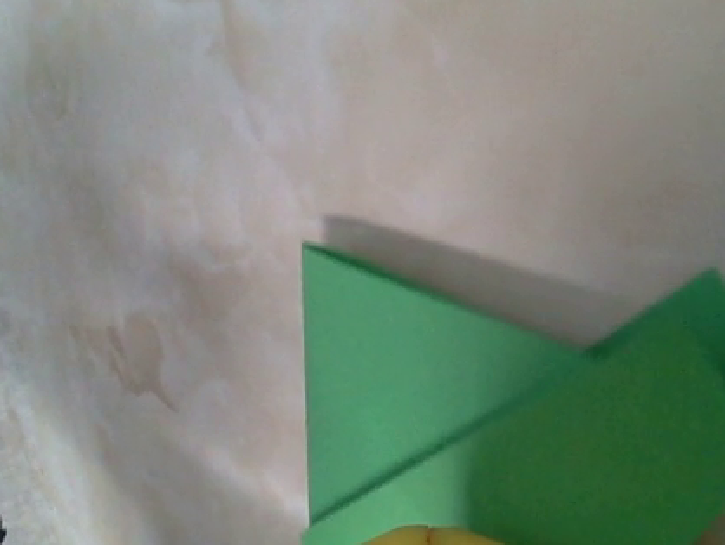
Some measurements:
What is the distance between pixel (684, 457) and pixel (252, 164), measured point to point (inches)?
3.8
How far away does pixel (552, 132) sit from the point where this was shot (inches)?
3.3
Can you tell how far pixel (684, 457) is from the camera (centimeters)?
7.3
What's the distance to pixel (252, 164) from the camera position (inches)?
5.5
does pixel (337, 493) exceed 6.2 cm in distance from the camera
Yes
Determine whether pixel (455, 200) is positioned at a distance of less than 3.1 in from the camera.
No
